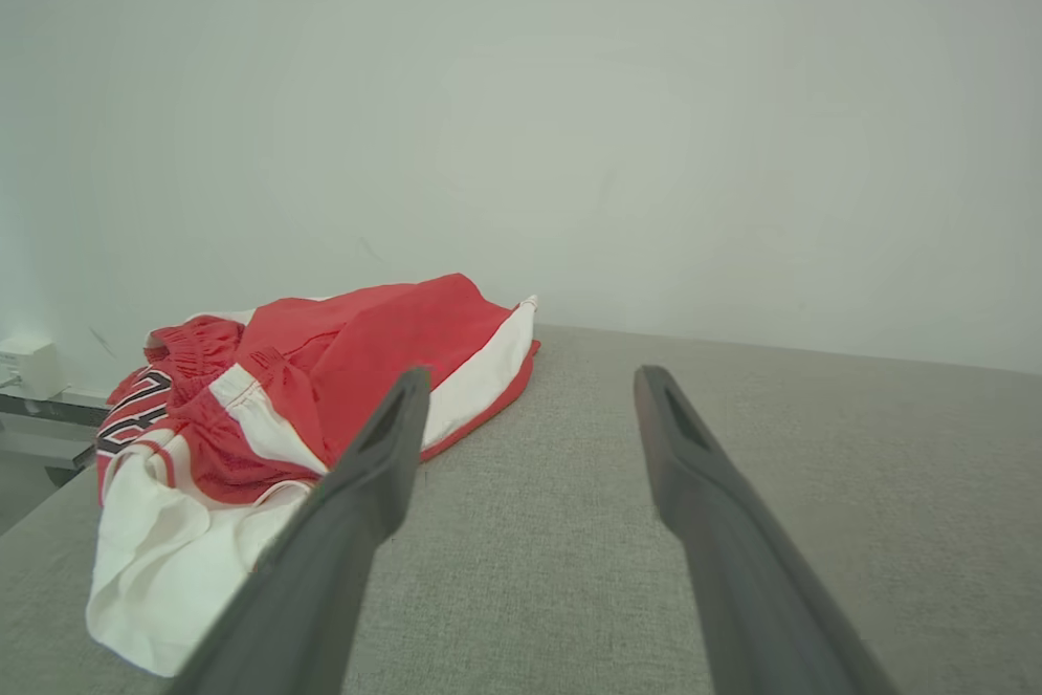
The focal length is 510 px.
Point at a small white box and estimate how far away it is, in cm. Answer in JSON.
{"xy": [23, 364], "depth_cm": 77.5}
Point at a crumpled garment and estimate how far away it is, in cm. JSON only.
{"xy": [307, 407], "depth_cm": 25.4}
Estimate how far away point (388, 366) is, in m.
0.34
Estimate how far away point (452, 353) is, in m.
0.38
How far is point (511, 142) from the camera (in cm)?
60.7
